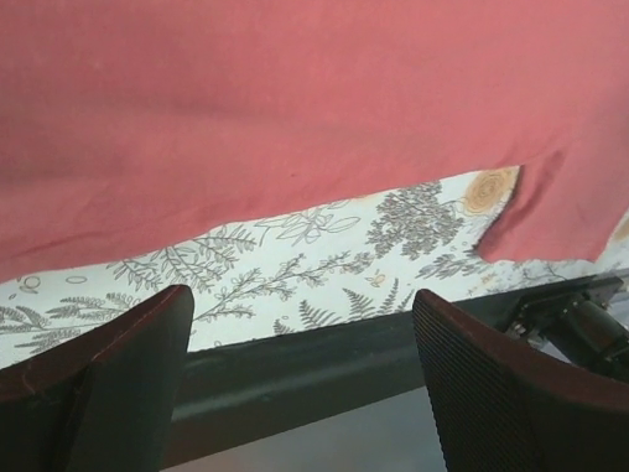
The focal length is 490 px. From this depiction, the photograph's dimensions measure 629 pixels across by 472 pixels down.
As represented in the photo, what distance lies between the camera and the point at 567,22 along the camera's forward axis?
0.248 metres

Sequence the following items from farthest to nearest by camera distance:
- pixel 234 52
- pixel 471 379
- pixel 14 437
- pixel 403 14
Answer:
pixel 403 14, pixel 234 52, pixel 471 379, pixel 14 437

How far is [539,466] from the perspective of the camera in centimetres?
7.0

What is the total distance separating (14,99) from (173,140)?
53mm

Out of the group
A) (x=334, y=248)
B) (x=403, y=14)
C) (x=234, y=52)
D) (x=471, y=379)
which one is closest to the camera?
(x=471, y=379)

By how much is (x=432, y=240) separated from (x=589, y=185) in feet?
0.485

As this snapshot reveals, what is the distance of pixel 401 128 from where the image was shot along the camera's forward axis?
236mm

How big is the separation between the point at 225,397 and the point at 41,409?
263 millimetres

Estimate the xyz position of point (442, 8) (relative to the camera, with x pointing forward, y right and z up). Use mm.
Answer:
(204, 54, 95)

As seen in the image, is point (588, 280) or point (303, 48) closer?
point (303, 48)

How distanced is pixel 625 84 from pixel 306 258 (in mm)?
235

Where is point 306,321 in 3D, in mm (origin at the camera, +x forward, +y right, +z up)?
(305, -5, -54)

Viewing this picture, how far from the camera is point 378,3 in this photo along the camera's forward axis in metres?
0.187

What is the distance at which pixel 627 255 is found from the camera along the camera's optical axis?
1.740ft

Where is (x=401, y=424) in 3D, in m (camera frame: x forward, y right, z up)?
(0.522, 0.094, -0.203)

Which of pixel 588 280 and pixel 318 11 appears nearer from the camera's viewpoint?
pixel 318 11

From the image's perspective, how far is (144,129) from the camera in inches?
6.72

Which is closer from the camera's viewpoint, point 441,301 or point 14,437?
point 14,437

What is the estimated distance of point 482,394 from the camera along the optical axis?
9.1cm

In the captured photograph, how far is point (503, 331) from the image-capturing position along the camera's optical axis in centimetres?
49.2

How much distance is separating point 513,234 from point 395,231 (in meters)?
0.118

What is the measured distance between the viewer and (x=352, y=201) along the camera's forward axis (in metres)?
0.254

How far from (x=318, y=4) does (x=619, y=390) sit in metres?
0.154
